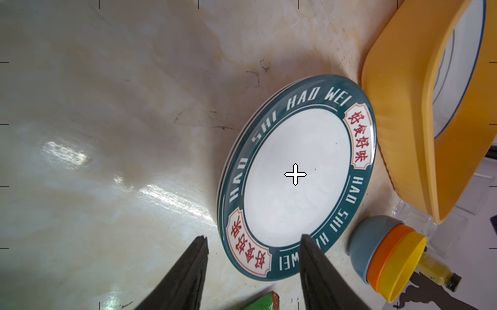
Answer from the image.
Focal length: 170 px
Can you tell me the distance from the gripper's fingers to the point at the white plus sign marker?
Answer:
Approx. 0.102 m.
